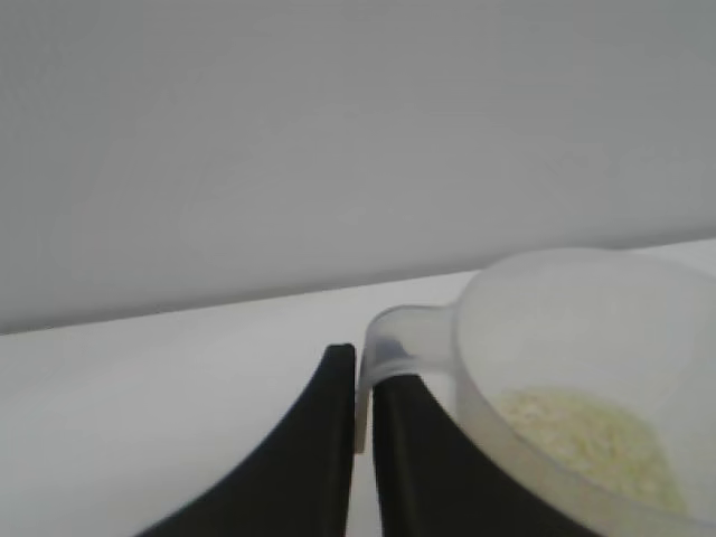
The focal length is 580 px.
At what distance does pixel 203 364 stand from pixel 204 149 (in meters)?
0.11

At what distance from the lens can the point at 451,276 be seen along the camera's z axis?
35.3 centimetres

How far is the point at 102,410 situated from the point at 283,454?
0.22 meters

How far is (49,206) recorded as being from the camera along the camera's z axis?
28.8cm

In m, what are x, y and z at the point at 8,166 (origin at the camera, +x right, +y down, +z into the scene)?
(-0.167, -0.041, 0.273)

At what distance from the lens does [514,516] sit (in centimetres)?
6.4

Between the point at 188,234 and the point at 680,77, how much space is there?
0.28 m

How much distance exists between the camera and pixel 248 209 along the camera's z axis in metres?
0.31

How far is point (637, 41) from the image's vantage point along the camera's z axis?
29.6 cm

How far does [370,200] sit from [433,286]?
67 mm

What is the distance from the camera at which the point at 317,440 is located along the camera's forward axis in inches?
3.26

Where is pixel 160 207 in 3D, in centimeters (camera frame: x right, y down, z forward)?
(-10.6, -2.4, 29.9)

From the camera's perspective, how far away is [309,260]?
335 millimetres

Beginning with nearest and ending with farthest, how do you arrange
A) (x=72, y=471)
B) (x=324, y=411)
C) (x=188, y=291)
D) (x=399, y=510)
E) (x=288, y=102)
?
(x=399, y=510)
(x=324, y=411)
(x=72, y=471)
(x=288, y=102)
(x=188, y=291)

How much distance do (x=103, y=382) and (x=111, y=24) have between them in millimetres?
165

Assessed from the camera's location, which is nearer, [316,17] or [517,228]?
[316,17]

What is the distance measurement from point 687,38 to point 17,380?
37.8cm

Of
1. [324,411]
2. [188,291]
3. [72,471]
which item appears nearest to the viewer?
[324,411]

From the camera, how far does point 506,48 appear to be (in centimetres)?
28.6

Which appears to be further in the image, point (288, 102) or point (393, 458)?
point (288, 102)

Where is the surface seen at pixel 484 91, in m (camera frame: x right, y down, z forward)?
(0.061, -0.083, 0.296)

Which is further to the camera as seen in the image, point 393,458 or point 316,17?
point 316,17

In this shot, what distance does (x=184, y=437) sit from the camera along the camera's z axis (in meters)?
0.25
